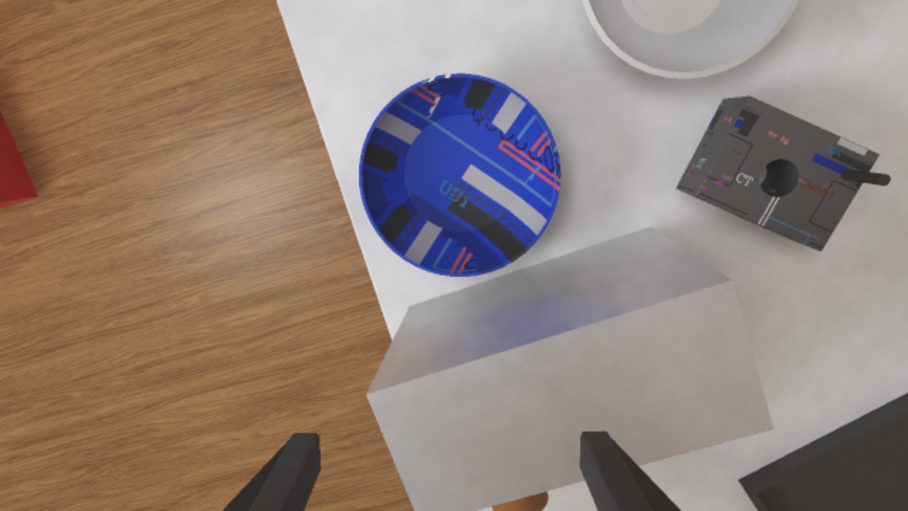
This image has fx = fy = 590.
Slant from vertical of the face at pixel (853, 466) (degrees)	90°
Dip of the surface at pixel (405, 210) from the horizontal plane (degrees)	48°
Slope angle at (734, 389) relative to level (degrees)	0°
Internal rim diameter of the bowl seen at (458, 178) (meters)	0.10 m
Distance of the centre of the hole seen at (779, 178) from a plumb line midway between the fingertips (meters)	0.16 m
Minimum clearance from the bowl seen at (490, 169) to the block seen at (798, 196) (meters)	0.07 m
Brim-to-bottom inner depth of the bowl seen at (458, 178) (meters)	0.03 m
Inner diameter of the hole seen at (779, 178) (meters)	0.02 m
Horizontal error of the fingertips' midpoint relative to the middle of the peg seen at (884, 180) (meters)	0.20 m
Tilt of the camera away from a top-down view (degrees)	13°
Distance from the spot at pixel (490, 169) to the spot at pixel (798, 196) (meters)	0.16 m
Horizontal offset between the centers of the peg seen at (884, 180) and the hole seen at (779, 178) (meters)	0.03 m
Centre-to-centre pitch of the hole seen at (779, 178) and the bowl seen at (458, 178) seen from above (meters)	0.16 m
